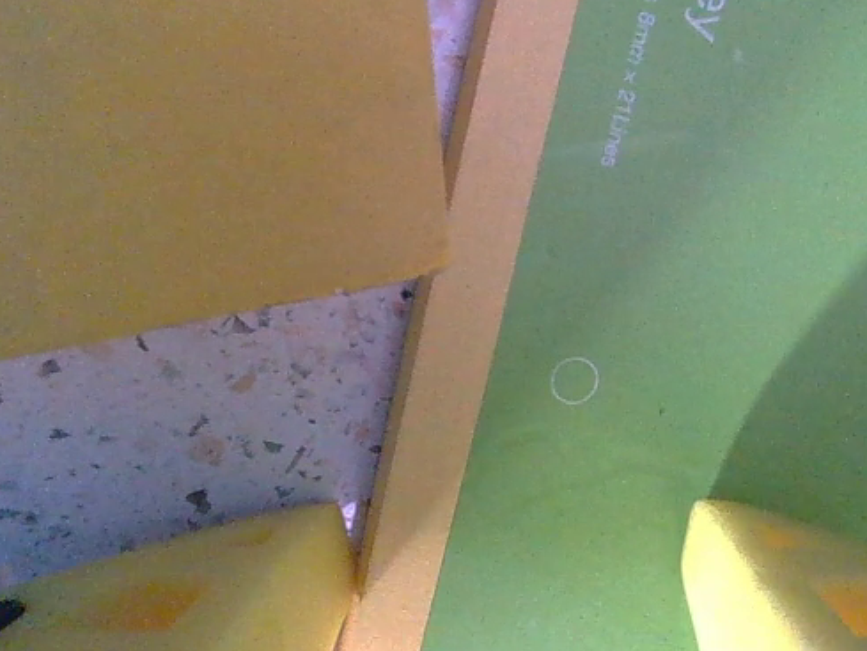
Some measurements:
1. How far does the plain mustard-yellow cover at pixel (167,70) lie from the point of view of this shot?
57 millimeters
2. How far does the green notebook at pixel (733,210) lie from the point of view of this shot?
91 millimeters
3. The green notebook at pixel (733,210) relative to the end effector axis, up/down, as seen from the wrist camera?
40 millimeters up
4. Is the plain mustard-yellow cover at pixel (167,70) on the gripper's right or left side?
Left
